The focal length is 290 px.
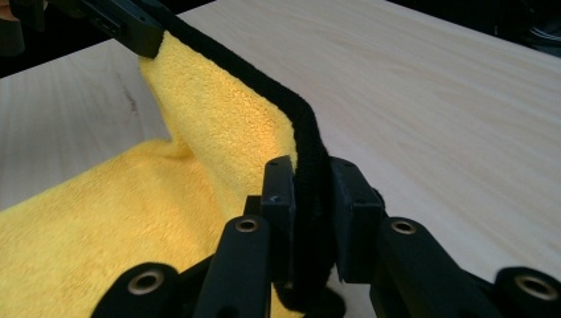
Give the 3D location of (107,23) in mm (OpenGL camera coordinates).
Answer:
(-94, 75, -156)

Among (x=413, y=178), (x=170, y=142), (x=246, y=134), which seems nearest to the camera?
(x=246, y=134)

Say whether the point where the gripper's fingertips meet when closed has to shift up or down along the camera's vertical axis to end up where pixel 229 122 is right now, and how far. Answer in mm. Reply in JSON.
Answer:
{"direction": "up", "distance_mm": 25}

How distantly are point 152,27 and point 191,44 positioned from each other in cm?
2.6

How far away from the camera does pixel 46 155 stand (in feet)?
0.853

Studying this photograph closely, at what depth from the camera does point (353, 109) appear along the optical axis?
245 millimetres

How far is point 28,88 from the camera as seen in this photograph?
34.4 cm

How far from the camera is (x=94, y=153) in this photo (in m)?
0.253

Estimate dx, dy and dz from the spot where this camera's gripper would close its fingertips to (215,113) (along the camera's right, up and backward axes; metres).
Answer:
(-0.039, 0.030, -0.022)

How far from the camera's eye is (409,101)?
24.2 cm

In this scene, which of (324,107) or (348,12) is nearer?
(324,107)

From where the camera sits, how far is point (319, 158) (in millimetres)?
97

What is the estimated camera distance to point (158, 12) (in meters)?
0.162

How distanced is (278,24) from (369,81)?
0.164 meters

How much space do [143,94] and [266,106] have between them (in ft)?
0.774

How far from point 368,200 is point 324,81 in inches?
8.61

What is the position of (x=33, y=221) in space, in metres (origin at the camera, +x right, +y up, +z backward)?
(-0.170, -0.043, -0.197)

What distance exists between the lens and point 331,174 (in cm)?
9.5

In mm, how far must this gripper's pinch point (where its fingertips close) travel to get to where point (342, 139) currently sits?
120

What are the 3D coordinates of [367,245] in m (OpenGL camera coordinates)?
(0.023, -0.023, -0.076)

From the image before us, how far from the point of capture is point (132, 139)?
0.257 metres

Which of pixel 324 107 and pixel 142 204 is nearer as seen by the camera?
pixel 142 204

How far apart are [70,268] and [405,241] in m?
0.194

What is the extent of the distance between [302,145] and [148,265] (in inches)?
2.32

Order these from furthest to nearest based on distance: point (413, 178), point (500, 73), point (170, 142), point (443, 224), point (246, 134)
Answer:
point (500, 73) > point (170, 142) > point (413, 178) > point (443, 224) > point (246, 134)

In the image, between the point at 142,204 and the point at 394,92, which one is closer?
the point at 142,204

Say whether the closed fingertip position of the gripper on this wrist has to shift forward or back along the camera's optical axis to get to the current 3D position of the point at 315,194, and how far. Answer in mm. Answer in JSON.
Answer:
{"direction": "back", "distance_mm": 22}
